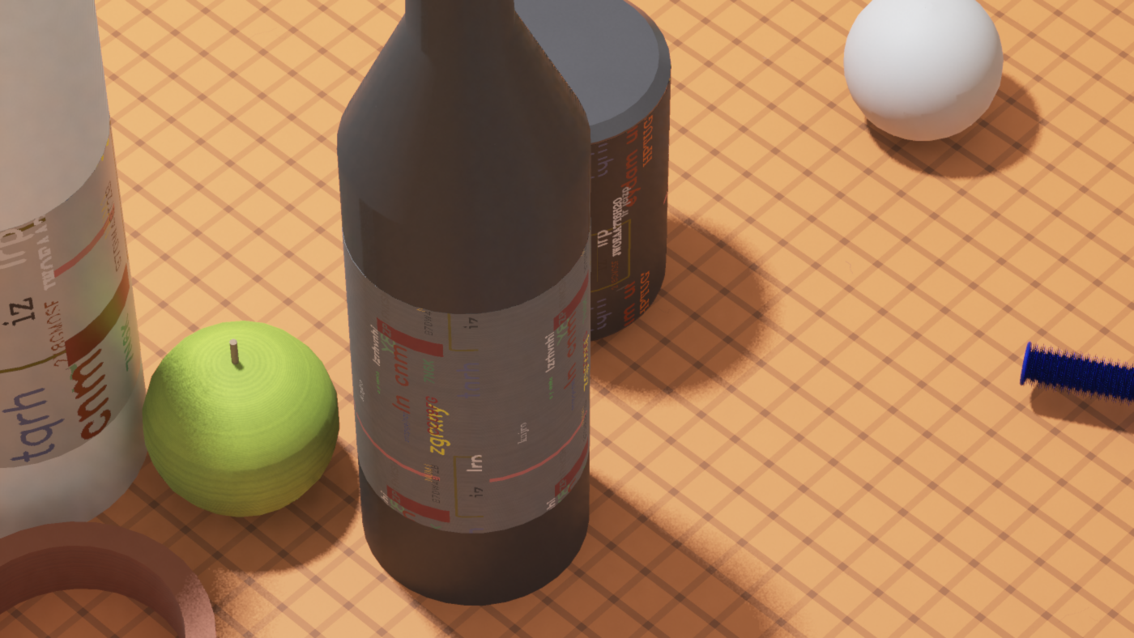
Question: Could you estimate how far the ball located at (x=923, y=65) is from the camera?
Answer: 4.7 feet

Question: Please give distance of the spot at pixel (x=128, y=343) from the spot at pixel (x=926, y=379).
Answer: 0.9 feet

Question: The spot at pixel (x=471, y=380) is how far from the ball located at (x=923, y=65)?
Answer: 0.9 feet

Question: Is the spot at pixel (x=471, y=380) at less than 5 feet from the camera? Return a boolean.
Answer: true

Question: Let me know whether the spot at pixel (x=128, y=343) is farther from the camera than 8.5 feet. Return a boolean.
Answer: false

